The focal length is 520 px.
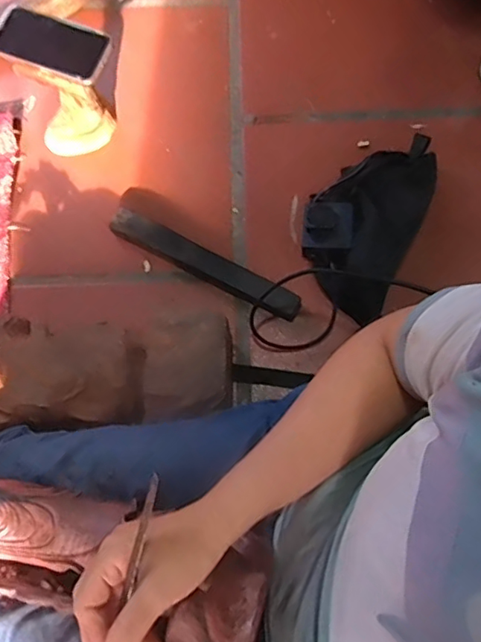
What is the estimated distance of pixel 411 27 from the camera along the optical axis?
841 millimetres

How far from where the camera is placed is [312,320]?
29.27 inches

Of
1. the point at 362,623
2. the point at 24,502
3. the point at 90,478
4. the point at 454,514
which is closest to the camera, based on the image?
the point at 454,514

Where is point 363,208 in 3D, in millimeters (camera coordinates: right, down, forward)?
(175, -160, 726)

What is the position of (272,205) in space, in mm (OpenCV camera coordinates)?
(49, -179, 794)

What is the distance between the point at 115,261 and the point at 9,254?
0.158 metres

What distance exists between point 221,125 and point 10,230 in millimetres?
367

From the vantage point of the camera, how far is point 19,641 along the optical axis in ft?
1.668

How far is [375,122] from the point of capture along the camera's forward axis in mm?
811

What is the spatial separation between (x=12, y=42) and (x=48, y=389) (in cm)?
44.6

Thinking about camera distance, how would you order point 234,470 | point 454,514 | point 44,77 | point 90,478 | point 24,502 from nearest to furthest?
point 454,514 < point 234,470 < point 24,502 < point 90,478 < point 44,77

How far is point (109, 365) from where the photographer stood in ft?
2.123

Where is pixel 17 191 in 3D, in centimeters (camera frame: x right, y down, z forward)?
(-34.3, -20.1, 80.1)

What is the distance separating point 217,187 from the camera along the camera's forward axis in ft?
2.636

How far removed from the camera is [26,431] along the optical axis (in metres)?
0.615

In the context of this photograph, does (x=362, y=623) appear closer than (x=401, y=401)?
Yes

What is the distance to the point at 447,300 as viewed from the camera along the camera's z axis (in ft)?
1.154

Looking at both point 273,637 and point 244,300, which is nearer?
point 273,637

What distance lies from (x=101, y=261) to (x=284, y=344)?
0.306m

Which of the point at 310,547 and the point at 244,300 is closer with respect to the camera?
the point at 310,547

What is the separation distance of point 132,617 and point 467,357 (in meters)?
0.266

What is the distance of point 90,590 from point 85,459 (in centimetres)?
20.2

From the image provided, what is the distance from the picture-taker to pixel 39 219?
0.798 m
